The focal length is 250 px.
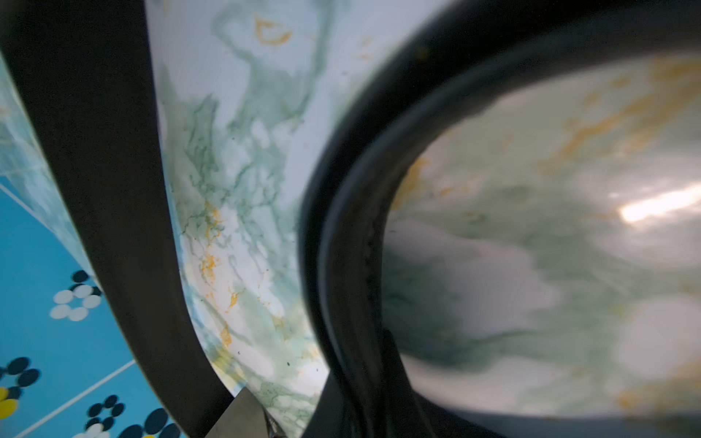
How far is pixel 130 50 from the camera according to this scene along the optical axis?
0.089 metres

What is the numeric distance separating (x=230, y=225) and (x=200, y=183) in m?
0.021

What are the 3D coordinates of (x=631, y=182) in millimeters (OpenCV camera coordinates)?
(49, -4, 45)

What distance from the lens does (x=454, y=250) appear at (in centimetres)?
6.6

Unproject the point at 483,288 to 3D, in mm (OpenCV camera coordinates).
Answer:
(33, 21, 67)

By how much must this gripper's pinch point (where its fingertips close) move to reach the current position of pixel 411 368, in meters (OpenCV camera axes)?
(0.019, 0.008, -0.001)

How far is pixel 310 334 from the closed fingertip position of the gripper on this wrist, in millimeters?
36

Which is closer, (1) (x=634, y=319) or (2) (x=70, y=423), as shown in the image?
(1) (x=634, y=319)

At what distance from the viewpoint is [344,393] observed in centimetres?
6.5

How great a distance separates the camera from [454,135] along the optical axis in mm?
55

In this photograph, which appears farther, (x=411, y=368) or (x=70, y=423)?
(x=70, y=423)

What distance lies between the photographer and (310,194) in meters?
0.081

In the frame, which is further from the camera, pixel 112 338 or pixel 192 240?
pixel 112 338

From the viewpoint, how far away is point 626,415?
0.209ft

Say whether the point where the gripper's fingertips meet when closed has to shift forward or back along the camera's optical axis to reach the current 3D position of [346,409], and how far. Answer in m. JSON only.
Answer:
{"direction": "back", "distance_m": 0.033}

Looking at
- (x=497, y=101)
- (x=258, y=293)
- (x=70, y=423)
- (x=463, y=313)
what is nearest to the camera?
(x=497, y=101)

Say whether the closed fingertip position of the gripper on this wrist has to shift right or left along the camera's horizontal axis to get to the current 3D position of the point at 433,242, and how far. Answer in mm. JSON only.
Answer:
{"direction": "right", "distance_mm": 20}

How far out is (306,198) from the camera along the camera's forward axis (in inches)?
3.25

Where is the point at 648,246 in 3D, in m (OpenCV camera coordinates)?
(0.055, 0.007, 0.048)

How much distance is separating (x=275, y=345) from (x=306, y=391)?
0.115 ft

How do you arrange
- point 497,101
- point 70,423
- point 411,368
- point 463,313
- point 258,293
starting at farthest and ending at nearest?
point 70,423 > point 258,293 > point 411,368 > point 463,313 > point 497,101

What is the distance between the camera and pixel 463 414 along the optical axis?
0.092 metres

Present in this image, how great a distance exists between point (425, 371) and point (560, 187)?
7.6 cm

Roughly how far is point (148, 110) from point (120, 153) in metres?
0.025

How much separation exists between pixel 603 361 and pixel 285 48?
0.109m

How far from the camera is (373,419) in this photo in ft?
0.220

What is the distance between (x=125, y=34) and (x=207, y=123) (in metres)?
0.039
